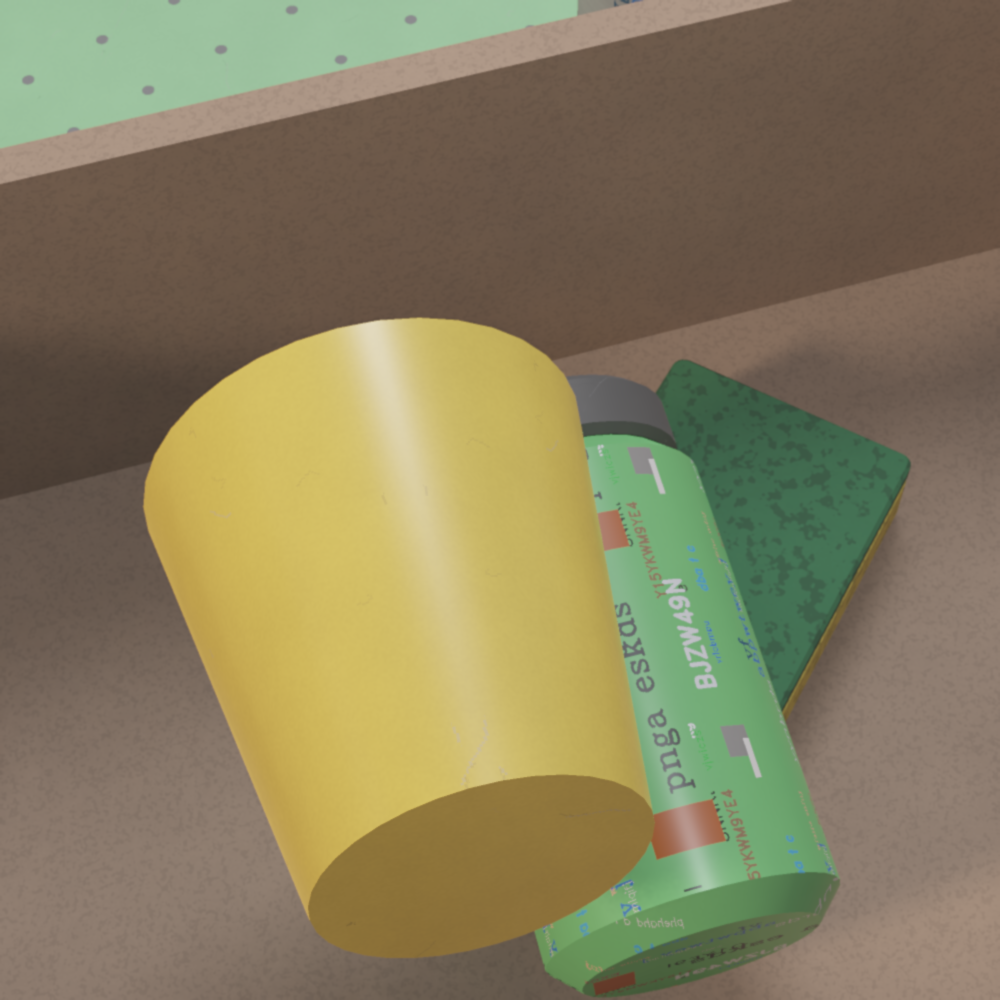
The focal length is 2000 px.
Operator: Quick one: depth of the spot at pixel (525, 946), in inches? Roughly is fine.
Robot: Roughly 18 inches
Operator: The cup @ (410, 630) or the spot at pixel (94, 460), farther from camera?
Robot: The spot at pixel (94, 460)
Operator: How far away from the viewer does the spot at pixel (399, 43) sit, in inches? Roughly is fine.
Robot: Roughly 24 inches
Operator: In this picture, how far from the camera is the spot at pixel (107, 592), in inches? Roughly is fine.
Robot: Roughly 20 inches
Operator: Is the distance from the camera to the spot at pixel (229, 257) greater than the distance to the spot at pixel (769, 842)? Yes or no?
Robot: Yes
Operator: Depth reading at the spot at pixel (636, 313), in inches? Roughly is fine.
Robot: Roughly 21 inches
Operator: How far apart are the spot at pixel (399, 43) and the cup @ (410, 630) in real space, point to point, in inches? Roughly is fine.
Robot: Roughly 13 inches
